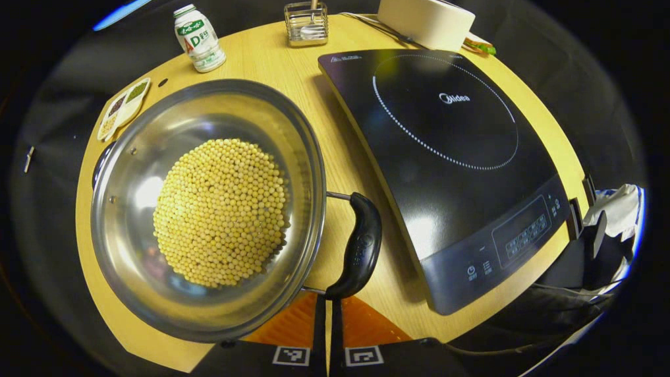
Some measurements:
Farther one, the spot at (x=444, y=285) or the steel pot at (x=207, y=209)?
The steel pot at (x=207, y=209).
How distant is the steel pot at (x=207, y=209) from the induction cooktop at (x=451, y=166)?
25 cm.
Please tell me the depth of the induction cooktop at (x=451, y=166) as seen from the camera.
17 cm.
distance from camera to the spot at (x=488, y=256)?
15 cm.
Along the viewing direction, how far away is the spot at (x=381, y=266)?
19 cm.
Find how much deeper the spot at (x=325, y=226) is than the spot at (x=371, y=334) in this image.
13 cm.
